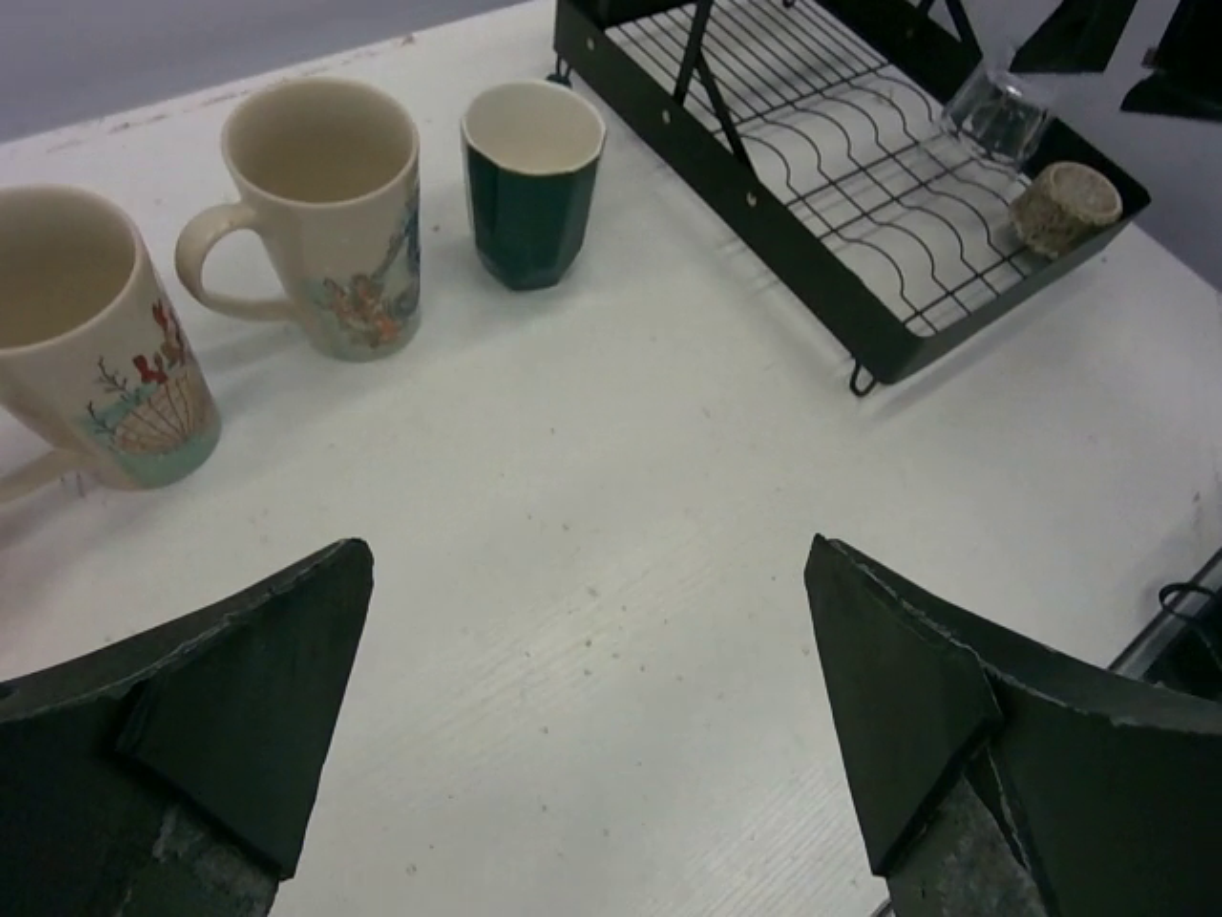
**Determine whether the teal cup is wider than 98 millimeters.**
nope

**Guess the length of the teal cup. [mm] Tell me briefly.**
Roughly 123 millimeters.

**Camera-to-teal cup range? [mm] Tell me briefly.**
Depth: 415 millimeters.

